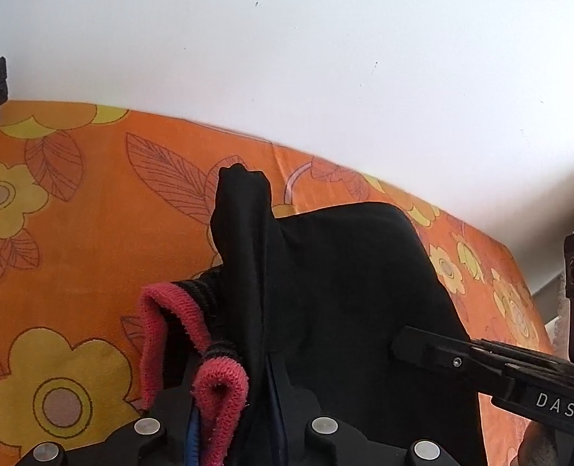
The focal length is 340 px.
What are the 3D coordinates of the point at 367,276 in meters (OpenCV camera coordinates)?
(0.041, 0.021, 0.163)

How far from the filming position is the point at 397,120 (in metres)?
0.327

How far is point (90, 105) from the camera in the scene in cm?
23.1

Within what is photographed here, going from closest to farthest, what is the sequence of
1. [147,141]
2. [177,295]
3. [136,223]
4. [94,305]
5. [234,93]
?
[177,295]
[94,305]
[136,223]
[147,141]
[234,93]

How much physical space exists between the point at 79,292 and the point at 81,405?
0.056 metres

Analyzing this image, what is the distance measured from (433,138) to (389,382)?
30.0 cm

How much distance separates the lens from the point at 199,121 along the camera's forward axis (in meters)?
0.280

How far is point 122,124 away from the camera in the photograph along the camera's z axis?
0.762ft

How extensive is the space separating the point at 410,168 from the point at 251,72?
224mm

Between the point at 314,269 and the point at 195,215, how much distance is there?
91mm

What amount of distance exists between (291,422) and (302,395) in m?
0.011

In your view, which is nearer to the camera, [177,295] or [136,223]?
[177,295]

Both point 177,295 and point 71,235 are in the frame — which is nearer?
point 177,295

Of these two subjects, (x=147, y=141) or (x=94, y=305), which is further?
(x=147, y=141)

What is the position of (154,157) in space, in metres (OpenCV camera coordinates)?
(-0.093, -0.056, 0.224)

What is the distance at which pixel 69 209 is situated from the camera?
6.41 inches

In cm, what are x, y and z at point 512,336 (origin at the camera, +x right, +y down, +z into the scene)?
(29.9, 12.0, 35.1)

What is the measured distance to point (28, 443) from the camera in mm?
82

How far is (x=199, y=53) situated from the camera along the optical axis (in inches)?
9.16

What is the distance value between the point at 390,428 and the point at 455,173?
0.364 meters

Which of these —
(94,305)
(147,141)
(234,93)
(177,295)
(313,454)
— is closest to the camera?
(313,454)

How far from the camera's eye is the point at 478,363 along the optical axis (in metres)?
0.126

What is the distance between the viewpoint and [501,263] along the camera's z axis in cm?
49.9
